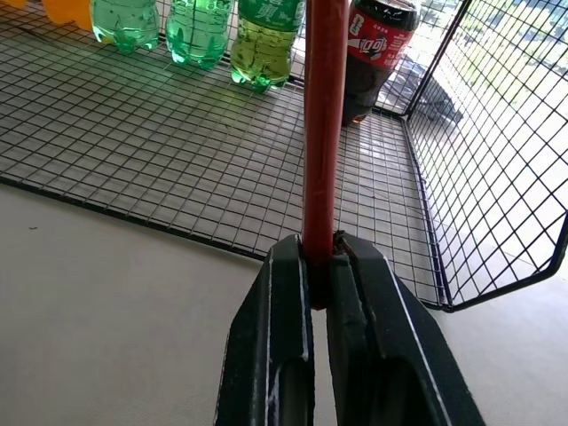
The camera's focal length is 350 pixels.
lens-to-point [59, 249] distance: 17 centimeters
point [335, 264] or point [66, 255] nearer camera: Point [335, 264]
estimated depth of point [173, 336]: 16 centimeters
